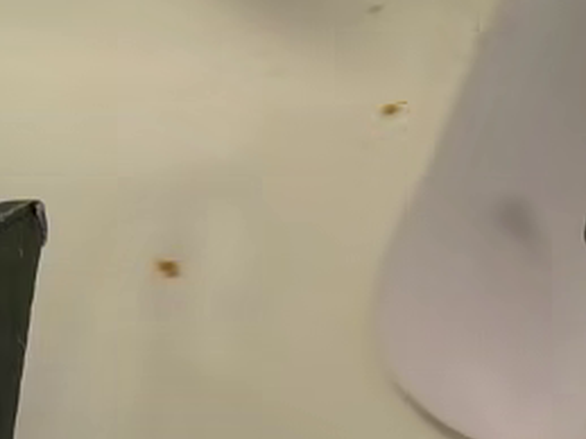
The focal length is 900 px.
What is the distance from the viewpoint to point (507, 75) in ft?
0.634

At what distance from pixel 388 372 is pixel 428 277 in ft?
0.131

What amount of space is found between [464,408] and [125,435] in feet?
0.295

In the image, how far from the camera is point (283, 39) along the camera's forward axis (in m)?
0.366

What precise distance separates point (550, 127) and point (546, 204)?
1.8 cm

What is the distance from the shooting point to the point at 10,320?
0.090m

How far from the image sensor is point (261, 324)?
10.48 inches

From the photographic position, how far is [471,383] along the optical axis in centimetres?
23.7

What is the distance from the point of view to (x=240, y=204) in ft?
0.981

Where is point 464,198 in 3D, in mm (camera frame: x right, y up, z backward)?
(41, 5, -214)

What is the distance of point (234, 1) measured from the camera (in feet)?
1.245

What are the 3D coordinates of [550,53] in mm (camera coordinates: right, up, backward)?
(52, 34, -180)

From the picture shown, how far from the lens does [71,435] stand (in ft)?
0.775

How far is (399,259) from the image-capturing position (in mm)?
250

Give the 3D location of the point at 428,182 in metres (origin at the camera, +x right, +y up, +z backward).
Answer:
(0.035, 0.010, -0.231)
